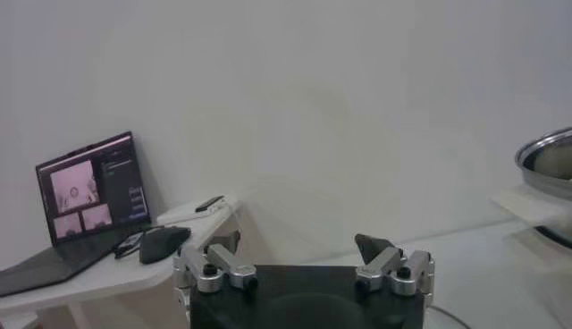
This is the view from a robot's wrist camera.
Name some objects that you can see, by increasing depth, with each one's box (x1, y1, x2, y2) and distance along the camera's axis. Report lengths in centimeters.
silver metal pot: [515, 127, 572, 199], 38.2 cm
black computer mouse: [139, 227, 191, 264], 49.3 cm
white power strip: [156, 198, 226, 225], 70.2 cm
black laptop: [0, 132, 150, 297], 82.9 cm

